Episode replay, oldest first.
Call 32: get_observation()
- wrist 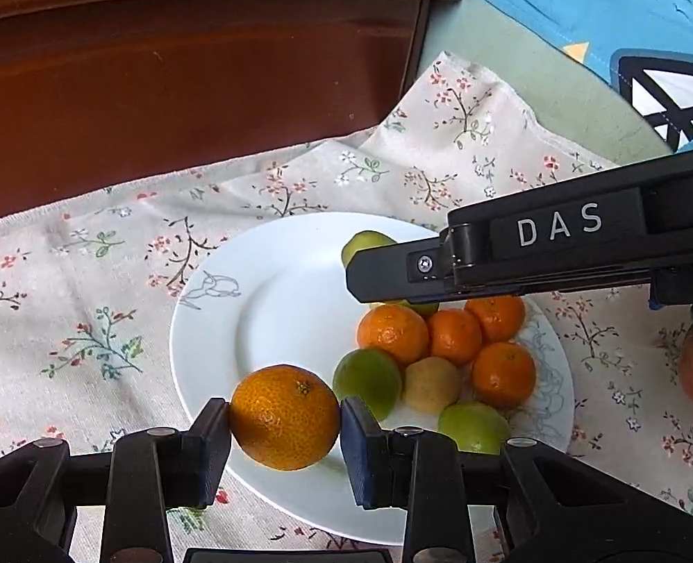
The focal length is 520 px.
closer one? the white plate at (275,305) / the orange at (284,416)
Going with the orange.
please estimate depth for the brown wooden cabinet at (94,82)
Maybe 24.9cm.
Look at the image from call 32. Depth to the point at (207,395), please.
Around 20.7cm.
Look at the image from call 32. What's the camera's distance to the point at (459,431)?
20.5cm.
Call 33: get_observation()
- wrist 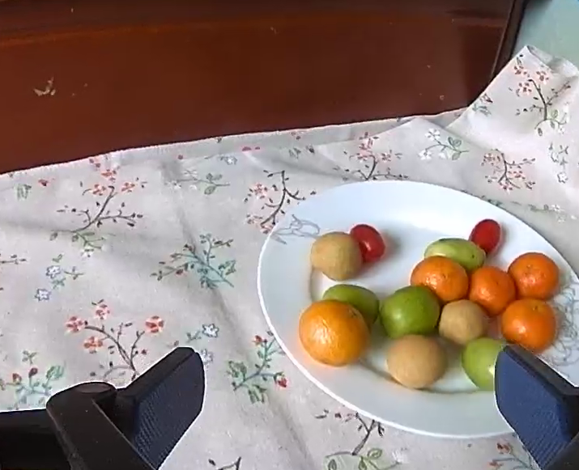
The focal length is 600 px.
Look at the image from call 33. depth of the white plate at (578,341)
About 32.2cm.
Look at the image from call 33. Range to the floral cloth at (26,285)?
33.3cm from the camera.
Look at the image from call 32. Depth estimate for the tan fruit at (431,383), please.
Looks like 22.2cm.
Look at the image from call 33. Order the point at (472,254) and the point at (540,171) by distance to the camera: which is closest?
The point at (472,254), I think.
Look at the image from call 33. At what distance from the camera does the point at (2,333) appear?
Estimated at 30.5cm.
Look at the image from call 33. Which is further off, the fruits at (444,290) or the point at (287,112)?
Farther: the point at (287,112)
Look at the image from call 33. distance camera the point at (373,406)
It's roughly 28.1cm from the lens.
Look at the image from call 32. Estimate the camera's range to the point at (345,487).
Around 19.2cm.
